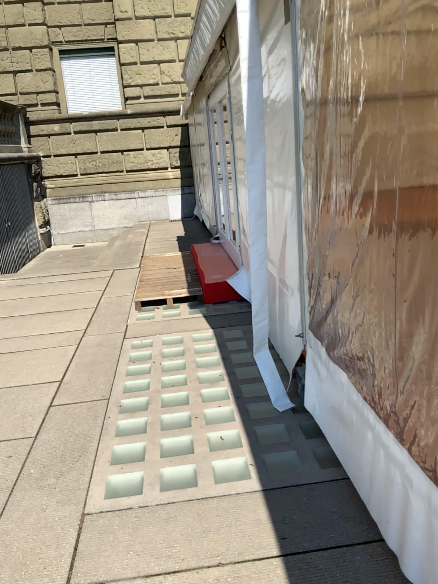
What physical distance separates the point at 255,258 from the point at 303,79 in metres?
1.03

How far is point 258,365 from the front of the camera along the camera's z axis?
3.11 metres

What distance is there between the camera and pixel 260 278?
2982mm

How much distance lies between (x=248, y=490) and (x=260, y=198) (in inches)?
63.7

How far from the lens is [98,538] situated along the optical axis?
207cm

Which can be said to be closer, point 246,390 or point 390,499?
point 390,499

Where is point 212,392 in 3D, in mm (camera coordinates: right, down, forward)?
(-39, 720, 3254)

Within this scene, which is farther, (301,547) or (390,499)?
(301,547)

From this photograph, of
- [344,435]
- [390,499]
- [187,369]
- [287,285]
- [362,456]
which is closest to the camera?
[390,499]

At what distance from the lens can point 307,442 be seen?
2.62m

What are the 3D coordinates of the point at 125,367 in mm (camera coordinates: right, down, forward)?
(-722, 638, 3771)

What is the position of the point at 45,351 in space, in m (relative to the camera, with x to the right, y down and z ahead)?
(-1.49, 0.57, 4.18)

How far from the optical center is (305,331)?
2.89m

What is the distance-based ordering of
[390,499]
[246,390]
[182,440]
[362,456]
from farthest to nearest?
[246,390] → [182,440] → [362,456] → [390,499]

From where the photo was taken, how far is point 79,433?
2879mm

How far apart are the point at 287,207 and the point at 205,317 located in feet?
7.15

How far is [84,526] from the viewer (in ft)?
7.02

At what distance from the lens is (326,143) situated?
253cm

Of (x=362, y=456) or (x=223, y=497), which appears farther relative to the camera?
(x=223, y=497)

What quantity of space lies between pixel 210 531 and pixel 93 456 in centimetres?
88

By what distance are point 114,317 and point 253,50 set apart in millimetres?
3101

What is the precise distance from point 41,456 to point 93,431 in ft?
1.06

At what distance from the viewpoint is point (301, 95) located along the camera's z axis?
2578 millimetres
